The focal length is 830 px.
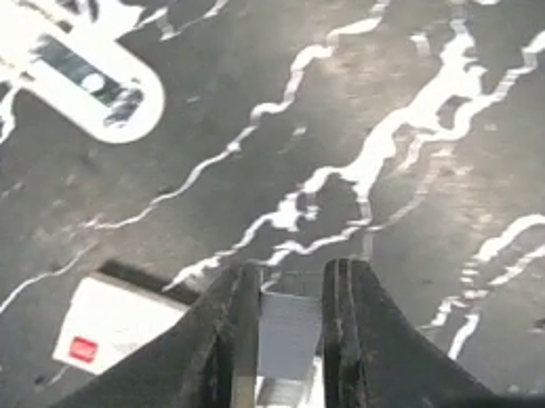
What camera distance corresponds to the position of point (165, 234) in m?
0.28

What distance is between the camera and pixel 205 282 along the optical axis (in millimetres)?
285

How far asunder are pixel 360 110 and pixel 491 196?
2.10 inches

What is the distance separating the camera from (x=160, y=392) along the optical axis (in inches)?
3.38

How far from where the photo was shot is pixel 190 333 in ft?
0.34

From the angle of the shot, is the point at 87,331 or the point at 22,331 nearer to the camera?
the point at 87,331

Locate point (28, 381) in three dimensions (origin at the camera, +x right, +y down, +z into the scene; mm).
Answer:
(-83, 61, 291)

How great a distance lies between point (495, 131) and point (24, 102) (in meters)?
0.16

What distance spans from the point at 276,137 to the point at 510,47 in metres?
0.08

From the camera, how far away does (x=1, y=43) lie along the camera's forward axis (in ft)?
0.86

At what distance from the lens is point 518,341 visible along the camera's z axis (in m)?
0.28

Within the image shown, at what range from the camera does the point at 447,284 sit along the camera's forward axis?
281 millimetres

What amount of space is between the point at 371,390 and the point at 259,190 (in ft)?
0.65

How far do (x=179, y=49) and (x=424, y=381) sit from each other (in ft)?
0.68

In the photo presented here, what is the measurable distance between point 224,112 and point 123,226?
51 mm

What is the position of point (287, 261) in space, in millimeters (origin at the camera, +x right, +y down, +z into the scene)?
(5, 20, 283)

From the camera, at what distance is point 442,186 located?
27.8 cm

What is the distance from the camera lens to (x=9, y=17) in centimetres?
26.3

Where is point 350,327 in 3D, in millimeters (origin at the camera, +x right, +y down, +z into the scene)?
(10, 16, 107)
